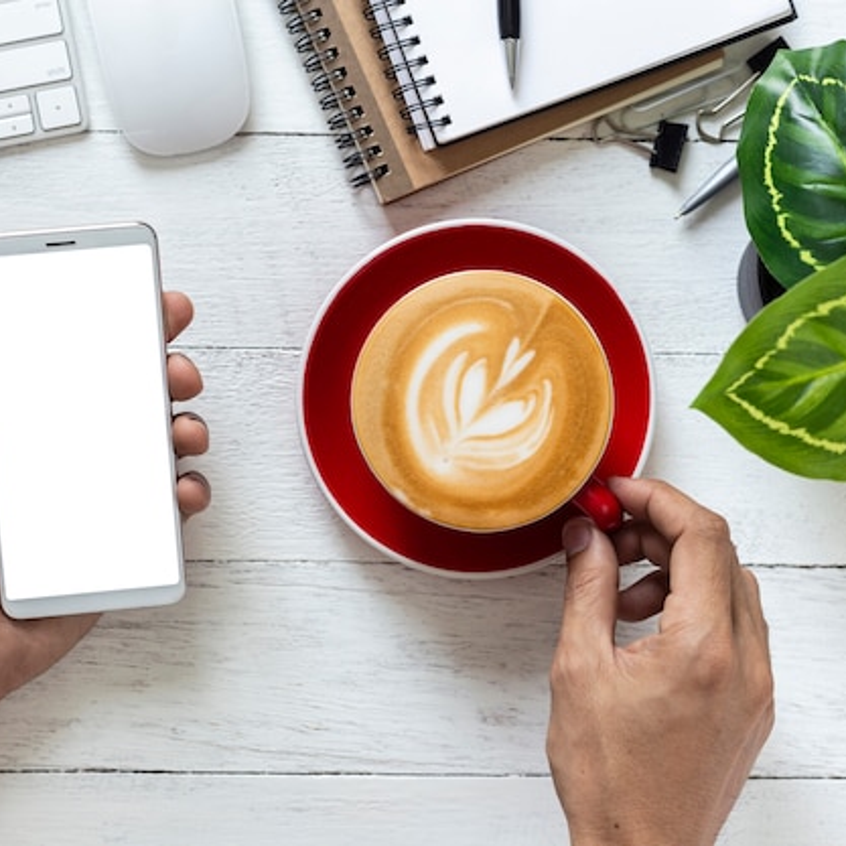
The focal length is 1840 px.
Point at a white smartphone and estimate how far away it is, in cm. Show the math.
Location: (76, 418)
Endpoints: (59, 232), (96, 609)
Size in pixels = sqrt((96 - 59)^2 + (609 - 232)^2) = 379 px
Physical size: about 15.5 cm
Distance from the camera = focal length * physical size / size in pixels = 1840 * 15.5 / 379 = 75.3 cm
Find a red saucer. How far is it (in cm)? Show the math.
Location: (360, 321)
Endpoints: (351, 524), (562, 244)
Size in pixels = sqrt((562 - 351)^2 + (524 - 244)^2) = 351 px
Physical size: about 14.6 cm
Distance from the camera = focal length * physical size / size in pixels = 1840 * 14.6 / 351 = 76.5 cm
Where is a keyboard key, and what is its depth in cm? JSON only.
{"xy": [19, 67], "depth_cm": 77.0}
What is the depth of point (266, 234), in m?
0.79
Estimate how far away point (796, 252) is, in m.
0.64
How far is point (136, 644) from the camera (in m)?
0.80
